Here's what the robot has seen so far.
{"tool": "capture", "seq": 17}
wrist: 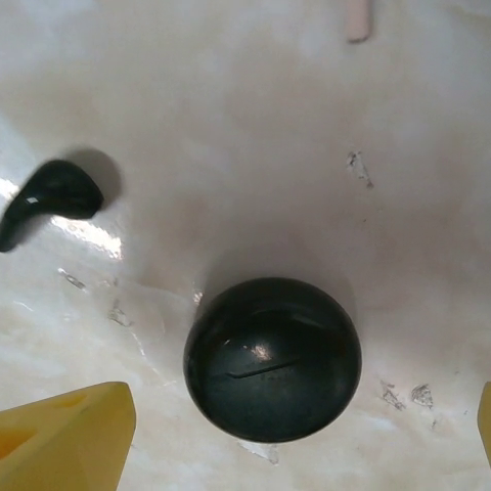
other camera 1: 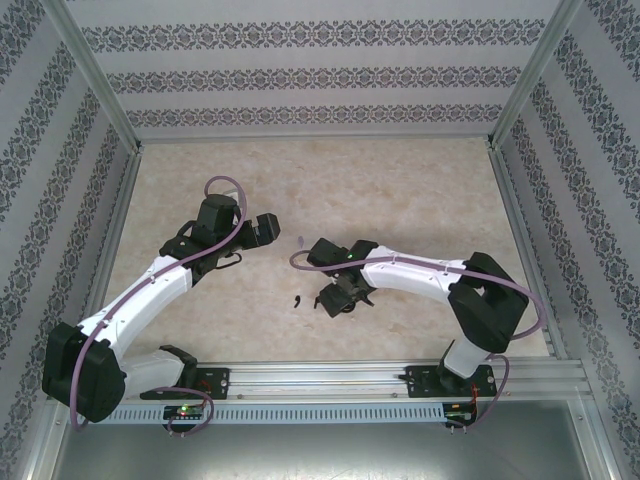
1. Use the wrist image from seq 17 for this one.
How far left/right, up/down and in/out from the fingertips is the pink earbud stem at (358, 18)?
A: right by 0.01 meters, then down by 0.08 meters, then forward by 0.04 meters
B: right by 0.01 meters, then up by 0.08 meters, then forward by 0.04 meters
B: right by 0.01 meters, then up by 0.08 meters, then forward by 0.04 meters
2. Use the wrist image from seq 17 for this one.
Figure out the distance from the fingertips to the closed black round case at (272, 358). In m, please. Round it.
0.02 meters.
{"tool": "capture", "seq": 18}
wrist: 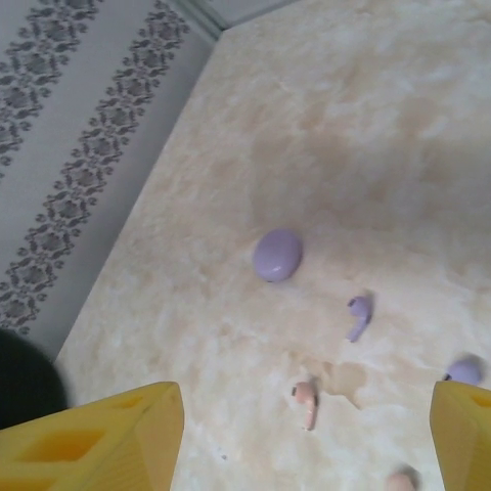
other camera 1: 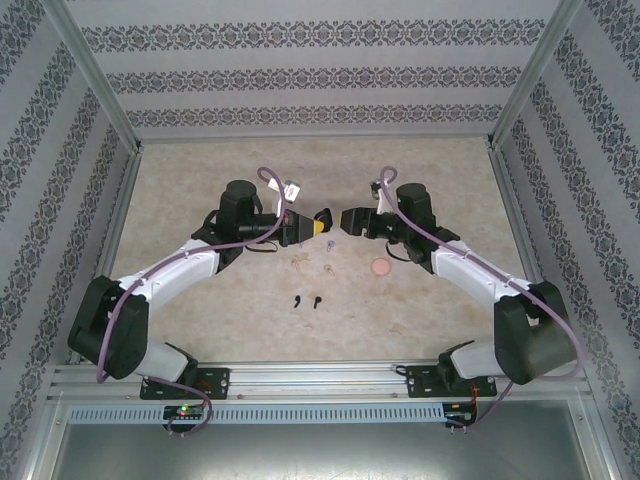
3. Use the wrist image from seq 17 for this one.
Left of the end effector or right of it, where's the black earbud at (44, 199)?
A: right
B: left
B: left
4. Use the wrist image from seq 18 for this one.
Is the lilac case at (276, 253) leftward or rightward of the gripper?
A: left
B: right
A: left
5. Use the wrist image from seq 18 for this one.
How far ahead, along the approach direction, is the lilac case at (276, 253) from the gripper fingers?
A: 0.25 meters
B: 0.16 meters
A: 0.25 meters
